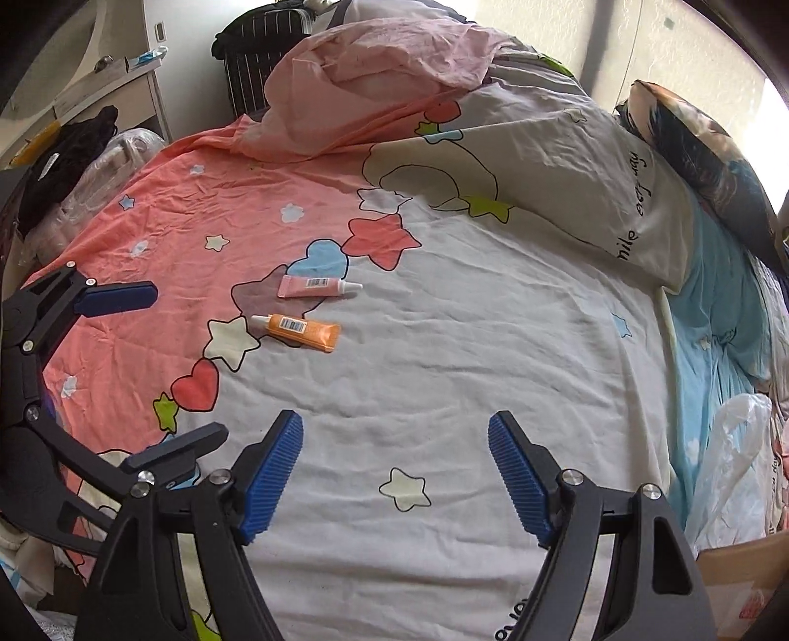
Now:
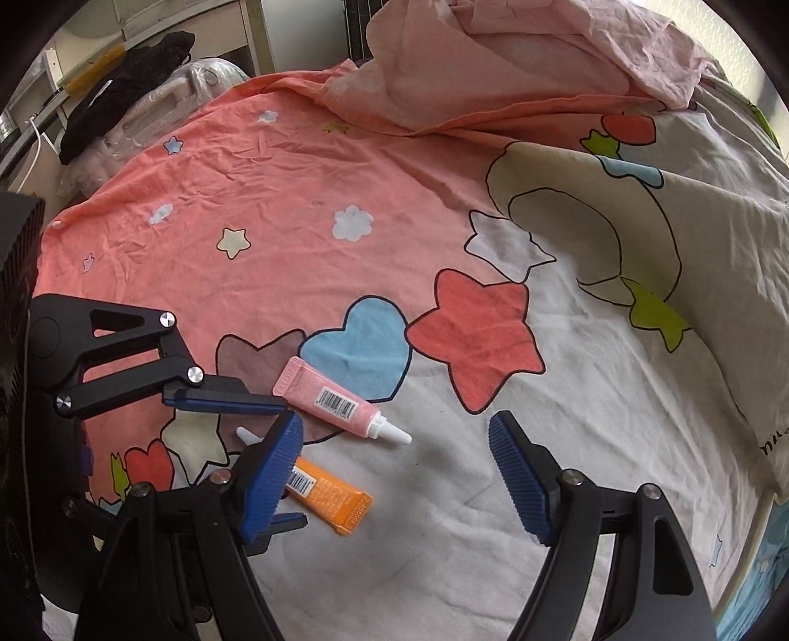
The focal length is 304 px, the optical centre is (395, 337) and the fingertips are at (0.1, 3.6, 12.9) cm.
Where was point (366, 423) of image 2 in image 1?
[337, 284]
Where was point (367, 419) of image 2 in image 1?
[336, 282]
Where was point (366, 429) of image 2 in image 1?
[338, 286]
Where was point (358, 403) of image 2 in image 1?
[329, 277]
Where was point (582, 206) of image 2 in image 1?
[424, 168]
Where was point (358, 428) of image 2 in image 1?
[333, 287]
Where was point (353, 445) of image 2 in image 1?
[332, 303]
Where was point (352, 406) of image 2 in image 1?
[326, 279]
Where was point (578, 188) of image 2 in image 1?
[418, 158]
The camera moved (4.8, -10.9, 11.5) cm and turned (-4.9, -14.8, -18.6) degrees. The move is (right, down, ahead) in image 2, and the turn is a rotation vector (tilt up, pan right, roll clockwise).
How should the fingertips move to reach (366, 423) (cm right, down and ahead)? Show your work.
In image 1: (337, 284)
Lens distortion: small
With the camera's turn undone = (337, 284) rotated by (4.9, 14.8, 18.6) degrees = (439, 254)
Parallax in y = 254 - 423 = -169 px
Pixels from centre = 254 - 337 = -83 px
Depth = (focal length · move down - pixels from centre · move ahead) / parallax = (304 · (-10.9) - (-83) · 11.5) / (-169) = (-3313.6 - (-954.5)) / (-169) = -2359.1 / (-169) = 14.0 cm
Right of the camera ≈ -1.4 cm
Down from the camera ≈ 4.1 cm
From the fingertips = (right, down, depth) - fingertips = (-1.4, 4.1, 14.0) - (0.1, 3.6, 12.9) = (-1.5, 0.5, 1.1) cm
Is that point where the fingertips would close? maybe
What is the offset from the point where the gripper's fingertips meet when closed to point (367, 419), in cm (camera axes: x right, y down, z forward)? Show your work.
In image 1: (336, 282)
Lens distortion: small
With the camera's turn undone = (336, 282) rotated by (4.9, 14.8, 18.6) degrees = (439, 252)
Parallax in y = 252 - 419 = -167 px
Pixels from centre = 252 - 337 = -85 px
Depth = (focal length · move down - pixels from centre · move ahead) / parallax = (304 · (-10.9) - (-85) · 11.5) / (-167) = (-3313.6 - (-977.5)) / (-167) = -2336.1 / (-167) = 14.0 cm
Right of the camera = (x - centre x) · depth / focal length = (367 - 395) · 14.0 / 304 = -1.3 cm
Down from the camera = (y - centre y) · depth / focal length = (419 - 337) · 14.0 / 304 = 3.8 cm
From the fingertips = (right, down, depth) - fingertips = (-1.3, 3.8, 14.0) - (0.1, 3.6, 12.9) = (-1.4, 0.2, 1.1) cm
Is that point where the fingertips would close? maybe
